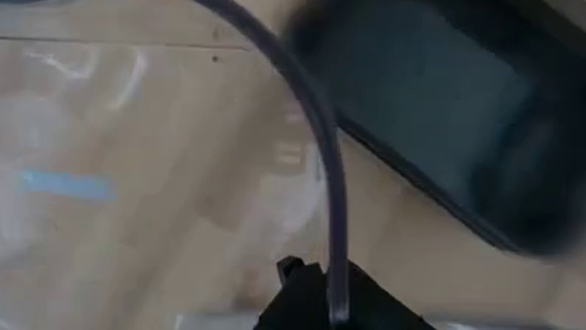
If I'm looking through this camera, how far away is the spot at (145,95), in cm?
33.9 centimetres

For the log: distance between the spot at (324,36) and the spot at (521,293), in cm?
24.5 centimetres

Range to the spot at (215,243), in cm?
34.3 centimetres

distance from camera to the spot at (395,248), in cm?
36.6 centimetres

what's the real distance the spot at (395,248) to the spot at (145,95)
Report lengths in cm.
21.7 centimetres

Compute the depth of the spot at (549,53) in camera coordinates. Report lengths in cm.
32.0 centimetres

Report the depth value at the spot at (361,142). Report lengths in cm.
34.4 centimetres

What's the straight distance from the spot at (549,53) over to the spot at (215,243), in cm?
26.1 centimetres

